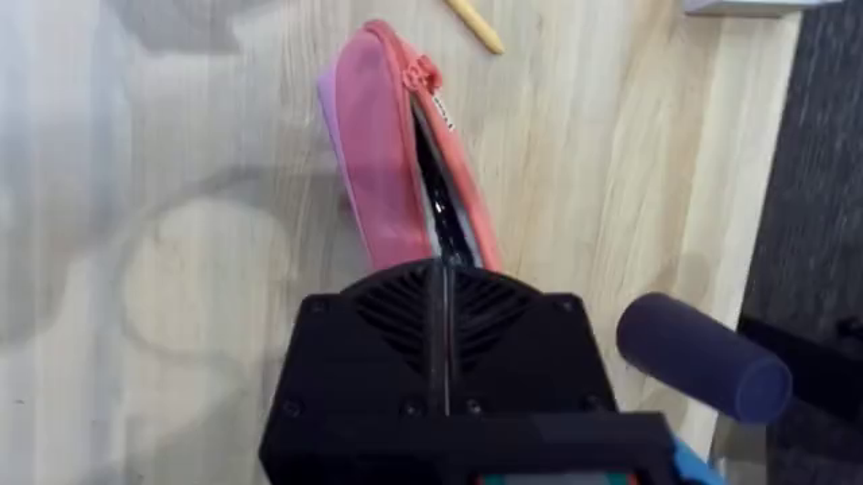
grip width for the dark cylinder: 0.062 m.
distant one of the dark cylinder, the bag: The dark cylinder.
